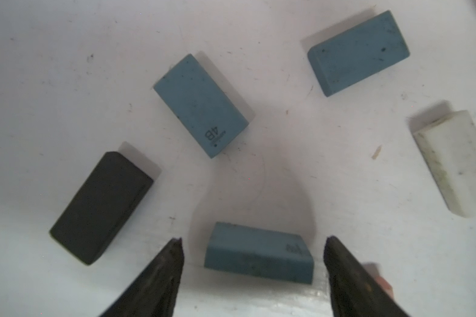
Hey, how wide's the blue eraser located at (259, 255) in metres? Reply in plain English.
Answer:
The true width of the blue eraser located at (259, 255) is 0.022 meters.
How far do you reckon the white eraser located at (459, 162) is from the black eraser located at (101, 207) in metres? Reply in plain English.
Answer:
The white eraser located at (459, 162) and the black eraser located at (101, 207) sit about 0.174 meters from each other.
How long is the blue eraser located at (259, 255) in actual size in metres? Reply in plain English.
Answer:
The estimate for the length of the blue eraser located at (259, 255) is 0.044 meters.
